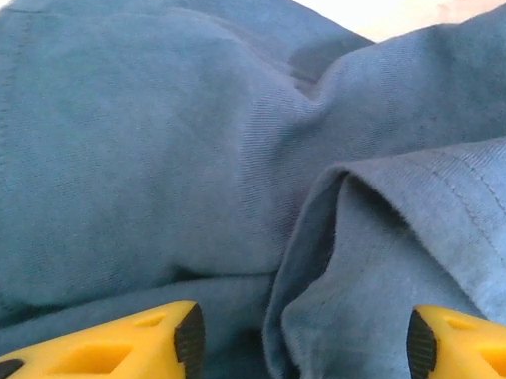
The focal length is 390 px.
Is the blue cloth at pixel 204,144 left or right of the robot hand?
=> left
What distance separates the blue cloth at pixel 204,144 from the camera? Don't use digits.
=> eleven centimetres
